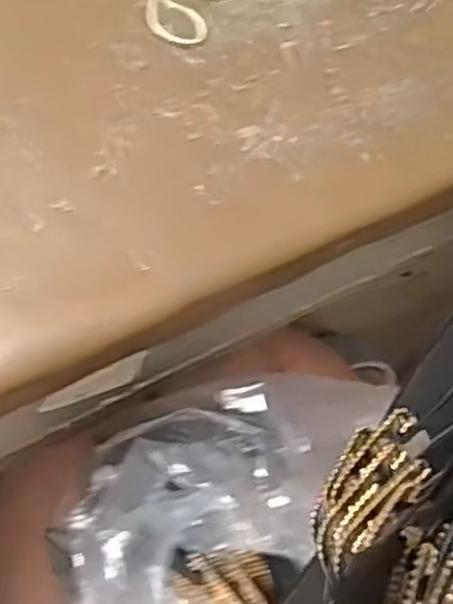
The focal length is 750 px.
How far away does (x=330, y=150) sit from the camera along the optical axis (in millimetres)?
388

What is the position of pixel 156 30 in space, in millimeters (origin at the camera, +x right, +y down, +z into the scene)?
(-40, -154, 416)

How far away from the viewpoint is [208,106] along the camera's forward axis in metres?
0.40

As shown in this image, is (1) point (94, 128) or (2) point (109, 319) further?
(1) point (94, 128)

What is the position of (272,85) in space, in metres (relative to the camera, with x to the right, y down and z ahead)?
(0.025, -0.118, 0.404)

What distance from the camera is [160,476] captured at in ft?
1.32

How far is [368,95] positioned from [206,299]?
0.15 m

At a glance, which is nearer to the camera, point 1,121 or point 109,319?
point 109,319

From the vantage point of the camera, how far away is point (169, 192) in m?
0.37

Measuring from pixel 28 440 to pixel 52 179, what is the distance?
0.13m

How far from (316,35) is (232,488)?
252 mm

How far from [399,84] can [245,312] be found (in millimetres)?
152

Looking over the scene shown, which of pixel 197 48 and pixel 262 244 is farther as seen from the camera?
pixel 197 48

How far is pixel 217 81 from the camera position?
0.40m

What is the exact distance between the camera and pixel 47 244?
0.36 m

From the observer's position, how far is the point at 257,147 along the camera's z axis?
38.7cm

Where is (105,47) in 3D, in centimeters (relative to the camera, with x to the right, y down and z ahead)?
(-6.7, -14.1, 40.7)

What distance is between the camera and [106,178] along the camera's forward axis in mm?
375

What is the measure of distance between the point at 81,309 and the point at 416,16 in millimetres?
260

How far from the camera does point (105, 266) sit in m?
0.36

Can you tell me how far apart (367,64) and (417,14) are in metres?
0.05
